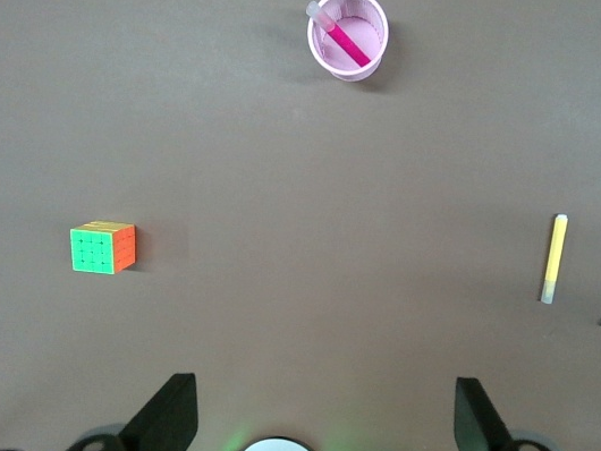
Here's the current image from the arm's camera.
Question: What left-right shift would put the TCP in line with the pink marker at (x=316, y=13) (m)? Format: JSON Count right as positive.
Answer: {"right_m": -0.030}

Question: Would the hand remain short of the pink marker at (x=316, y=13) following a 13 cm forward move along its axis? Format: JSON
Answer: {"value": true}

